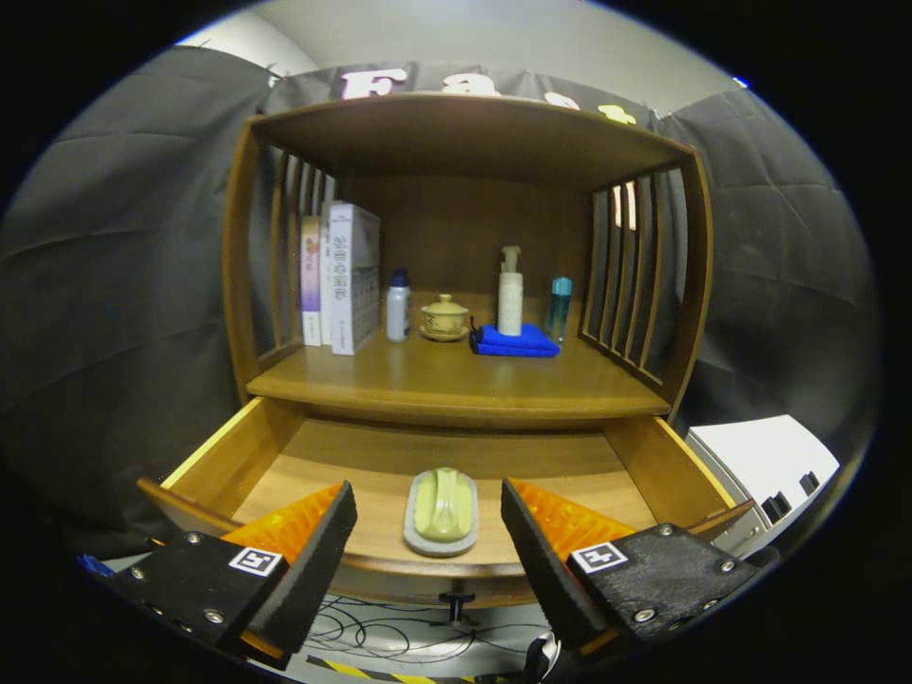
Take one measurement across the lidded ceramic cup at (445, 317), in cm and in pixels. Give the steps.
True size ≈ 8.2 cm
Edge pixels: (420, 316), (468, 319)
Apparent size = sqrt((468 - 420)^2 + (319 - 316)^2) = 48 px
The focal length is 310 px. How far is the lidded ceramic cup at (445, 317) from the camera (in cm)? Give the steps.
Depth = focal length * true size / apparent size = 310 * 8.2 / 48 = 53.0 cm
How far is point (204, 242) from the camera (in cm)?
69.7
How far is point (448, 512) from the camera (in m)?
0.26
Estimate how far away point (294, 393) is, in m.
0.33
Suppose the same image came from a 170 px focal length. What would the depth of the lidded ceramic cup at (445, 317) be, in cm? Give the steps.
Depth = focal length * true size / apparent size = 170 * 8.2 / 48 = 29.0 cm
